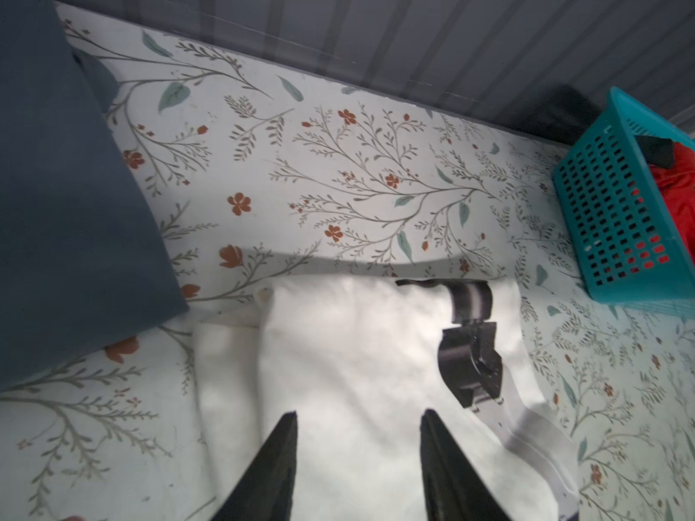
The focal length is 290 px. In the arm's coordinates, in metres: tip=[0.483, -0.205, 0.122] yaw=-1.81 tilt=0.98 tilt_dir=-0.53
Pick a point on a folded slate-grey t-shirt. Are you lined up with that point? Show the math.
Folded slate-grey t-shirt: pixel (31, 203)
Spot straight below the gripper: (289, 422)
Error right in the picture ≈ -0.140 m
Error up in the picture ≈ 0.090 m
Picture right, in the arm's axes = (cos(yaw), sin(yaw)) = (cos(-1.81), sin(-1.81)) = (-0.237, -0.972)
Picture up, in the arm's axes = (-sin(yaw), cos(yaw)) = (0.972, -0.237)
Move = error right × picture right + error up × picture up = -0.140 × (-0.237, -0.972) + 0.090 × (0.972, -0.237) = (0.121, 0.115) m
Target = tip + move = (0.483, -0.205) + (0.121, 0.115) = (0.604, -0.090) m
Length of the move = √(0.121² + 0.115²) = 0.167 m
Lined up (within 0.02 m)? 0.167 ≥ 0.02, so no
